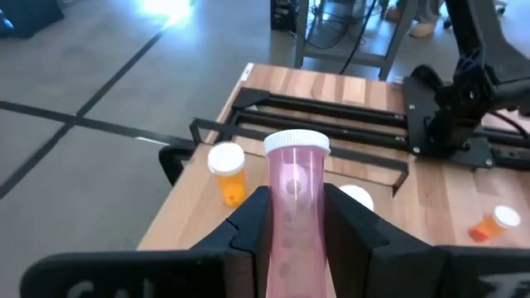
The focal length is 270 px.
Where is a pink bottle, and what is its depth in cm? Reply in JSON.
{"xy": [296, 147], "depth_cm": 9.8}
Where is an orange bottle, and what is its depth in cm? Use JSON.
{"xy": [503, 219], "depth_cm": 31.4}
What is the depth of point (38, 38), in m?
2.35
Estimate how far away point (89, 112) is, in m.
1.75
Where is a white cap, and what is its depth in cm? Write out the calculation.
Location: (225, 154)
Edges: (208, 159), (243, 159)
Span in the image = 243 - 208 = 35 px
Actual span ≈ 2.5 cm
Depth = focal length * actual span / span in the image = 270 * 2.5 / 35 = 19.3 cm
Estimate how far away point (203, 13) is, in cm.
260.5
